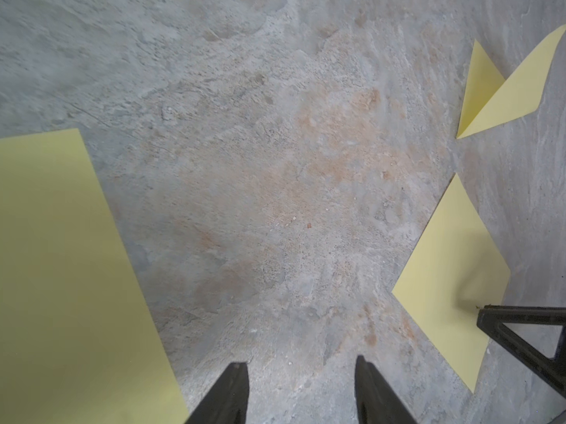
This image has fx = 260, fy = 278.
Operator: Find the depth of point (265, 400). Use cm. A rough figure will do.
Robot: 14 centimetres
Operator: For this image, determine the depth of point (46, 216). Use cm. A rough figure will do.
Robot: 12 centimetres
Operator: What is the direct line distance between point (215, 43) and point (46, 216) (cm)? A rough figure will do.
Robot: 12 centimetres
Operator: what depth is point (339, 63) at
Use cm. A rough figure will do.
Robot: 20 centimetres
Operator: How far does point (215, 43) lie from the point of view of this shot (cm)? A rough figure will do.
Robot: 16 centimetres
